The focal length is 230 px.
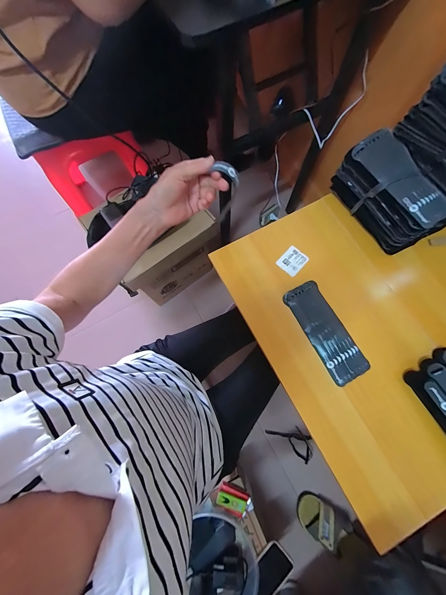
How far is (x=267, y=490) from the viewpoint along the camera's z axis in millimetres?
803

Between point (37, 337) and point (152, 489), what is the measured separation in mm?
205

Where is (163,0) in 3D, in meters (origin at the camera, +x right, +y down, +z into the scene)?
(-0.098, -0.493, 0.389)

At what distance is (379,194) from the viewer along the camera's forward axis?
1.456ft

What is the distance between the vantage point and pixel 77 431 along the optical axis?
18.3 centimetres

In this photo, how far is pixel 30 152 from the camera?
643 mm

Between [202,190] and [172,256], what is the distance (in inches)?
14.23

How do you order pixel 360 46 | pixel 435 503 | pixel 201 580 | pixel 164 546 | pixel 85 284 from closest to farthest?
pixel 164 546
pixel 85 284
pixel 435 503
pixel 360 46
pixel 201 580

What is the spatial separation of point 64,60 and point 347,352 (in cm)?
82.8

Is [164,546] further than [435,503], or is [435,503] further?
[435,503]

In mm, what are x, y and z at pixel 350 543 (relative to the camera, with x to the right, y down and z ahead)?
(406, 784, 748)

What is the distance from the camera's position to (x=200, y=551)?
0.584 m

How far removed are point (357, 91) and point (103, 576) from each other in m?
0.965

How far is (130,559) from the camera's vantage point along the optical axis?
0.535 feet

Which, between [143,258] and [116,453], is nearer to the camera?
[116,453]

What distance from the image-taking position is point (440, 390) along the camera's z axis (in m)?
0.403

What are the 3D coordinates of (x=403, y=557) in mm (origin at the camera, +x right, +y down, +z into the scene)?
(459, 661, 596)

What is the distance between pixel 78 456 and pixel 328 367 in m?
0.411

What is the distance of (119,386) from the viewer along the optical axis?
28.5 cm

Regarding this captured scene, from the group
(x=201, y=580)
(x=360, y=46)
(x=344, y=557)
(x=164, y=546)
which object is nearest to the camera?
(x=164, y=546)

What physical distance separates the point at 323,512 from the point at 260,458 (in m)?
0.237

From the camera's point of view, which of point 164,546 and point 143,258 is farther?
point 143,258

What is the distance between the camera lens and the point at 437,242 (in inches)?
20.02
